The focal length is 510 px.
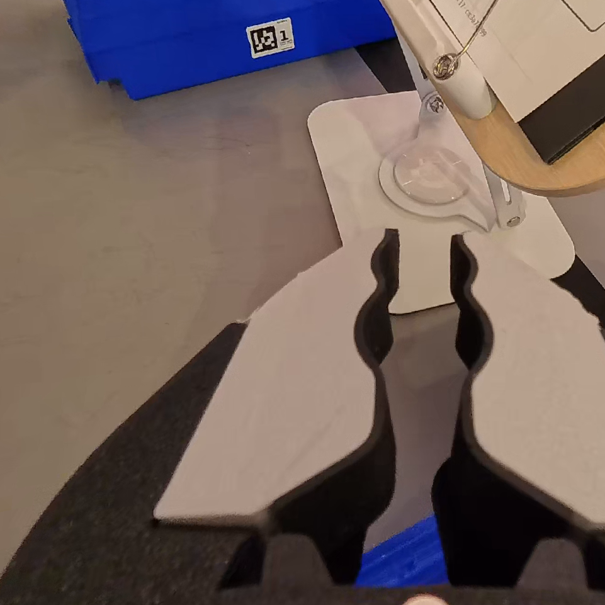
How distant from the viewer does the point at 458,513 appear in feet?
0.851

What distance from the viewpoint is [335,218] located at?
1.261 ft

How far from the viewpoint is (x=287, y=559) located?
0.061m

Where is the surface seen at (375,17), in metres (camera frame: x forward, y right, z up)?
(0.474, 0.075, 0.277)

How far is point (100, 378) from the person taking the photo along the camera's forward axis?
34.4 cm

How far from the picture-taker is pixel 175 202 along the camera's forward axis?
0.414 meters

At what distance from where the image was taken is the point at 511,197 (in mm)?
316

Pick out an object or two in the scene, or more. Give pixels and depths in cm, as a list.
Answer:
- grey table [80,231]: 40.8 cm

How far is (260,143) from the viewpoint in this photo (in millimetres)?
440

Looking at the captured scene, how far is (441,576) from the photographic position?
247 millimetres
